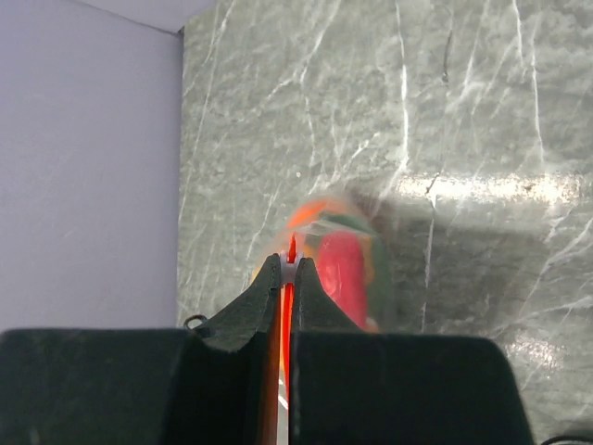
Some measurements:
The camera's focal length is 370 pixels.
Input: Can you tell how far the point at (517, 91) is from the camera?
Output: About 277mm.
Input: How far is the point at (317, 85) from where the picture was taken?
Output: About 425mm.
Input: So how far away from us is the point at (483, 158) in this picture?
Output: About 296mm.
Input: Say the depth of the point at (438, 25).
Output: About 319mm.
Input: I need to know if the point at (140, 242) is closer than 320mm to the camera.
Output: Nope.
Input: How much farther off is the point at (229, 133) than the point at (536, 70)?
Output: About 290mm.
